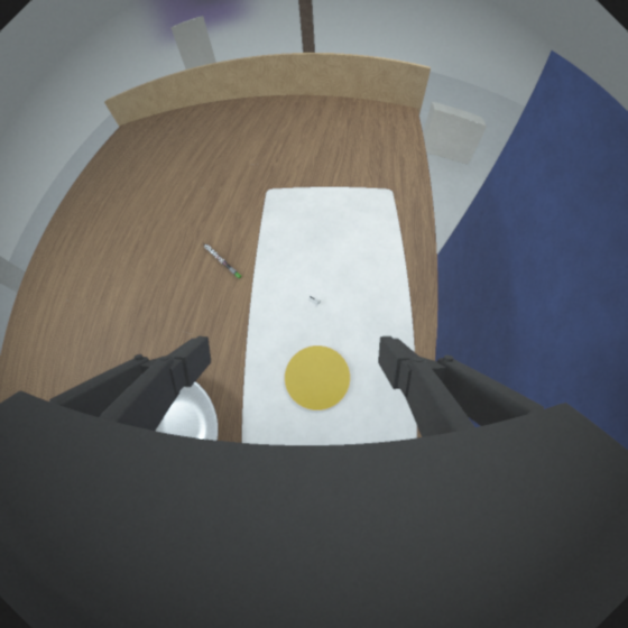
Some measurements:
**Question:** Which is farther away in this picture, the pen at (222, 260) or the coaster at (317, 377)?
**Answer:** pen

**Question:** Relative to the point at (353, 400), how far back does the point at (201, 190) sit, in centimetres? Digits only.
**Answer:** 15

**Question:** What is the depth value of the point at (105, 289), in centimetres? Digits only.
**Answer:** 43

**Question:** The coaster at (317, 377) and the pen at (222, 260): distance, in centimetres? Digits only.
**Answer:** 25

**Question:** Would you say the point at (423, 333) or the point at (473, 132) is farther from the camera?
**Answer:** point at (473, 132)

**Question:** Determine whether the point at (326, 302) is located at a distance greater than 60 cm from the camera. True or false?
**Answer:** False.

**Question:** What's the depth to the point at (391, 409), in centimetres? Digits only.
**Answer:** 34

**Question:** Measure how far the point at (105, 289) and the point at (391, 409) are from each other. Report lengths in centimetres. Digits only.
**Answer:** 59

